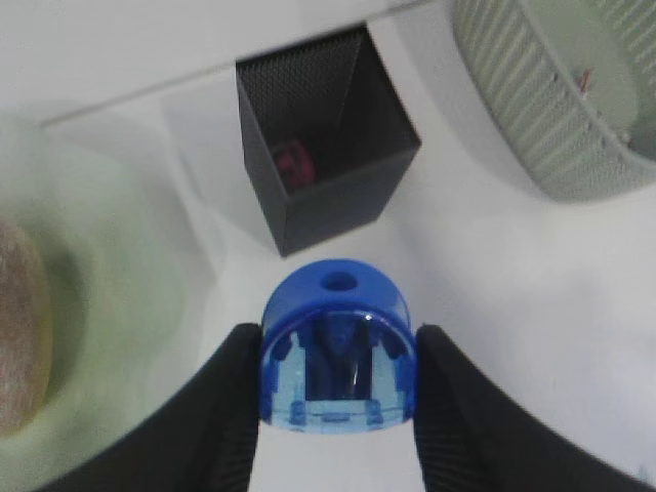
<question>Could you estimate how far the spot at <408, 145> is from the camera? No need to be exact.</question>
<answer>Depth: 240 millimeters.</answer>
<question>What's the depth of the spot at <280, 439> in this frame? No need to be exact.</question>
<answer>Approximately 294 millimeters.</answer>
<question>I'm wondering how far the spot at <280, 439> is from the spot at <408, 145>. No need to be exact.</question>
<answer>It's about 183 millimeters.</answer>
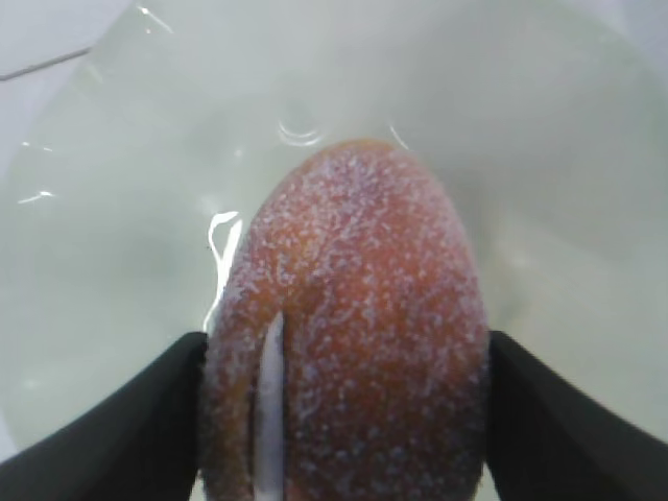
<question>Could you estimate how far the spot at <156, 313> is from the camera? No need to be exact.</question>
<answer>Depth: 187 millimeters.</answer>
<question>What's the depth of the spot at <177, 357> in this frame? No need to be exact.</question>
<answer>Approximately 102 millimeters.</answer>
<question>I'm wondering how far the spot at <128, 233> is from the spot at <297, 84>. No need to be exact.</question>
<answer>It's about 79 millimeters.</answer>
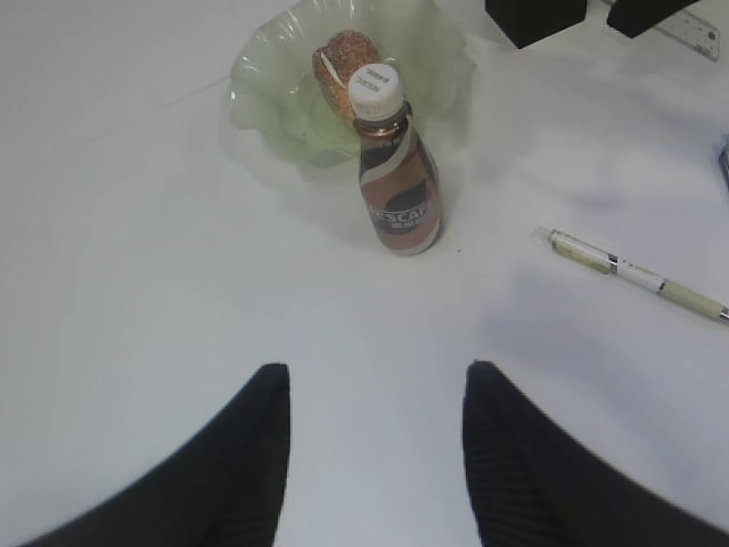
<question>Could you estimate how far the spot at <566, 212> is from the camera? No need to be exact.</question>
<answer>Depth: 446 millimeters.</answer>
<question>What's the depth of the spot at <703, 390> in this frame? No need to be exact.</question>
<answer>Approximately 363 millimeters.</answer>
<question>I'm wondering how far the spot at <532, 480> is from the spot at <686, 162>. No need to be exact.</question>
<answer>It's about 445 millimeters.</answer>
